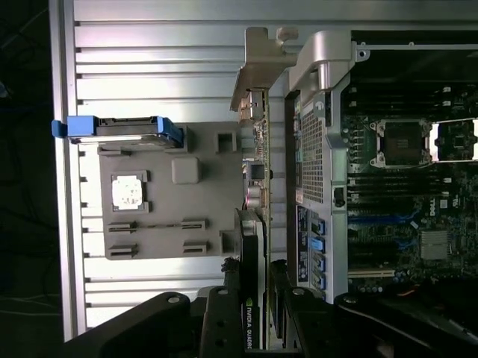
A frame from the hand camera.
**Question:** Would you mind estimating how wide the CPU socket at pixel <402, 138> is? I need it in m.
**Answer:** 0.082 m

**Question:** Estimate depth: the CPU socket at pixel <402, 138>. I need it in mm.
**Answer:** 450 mm

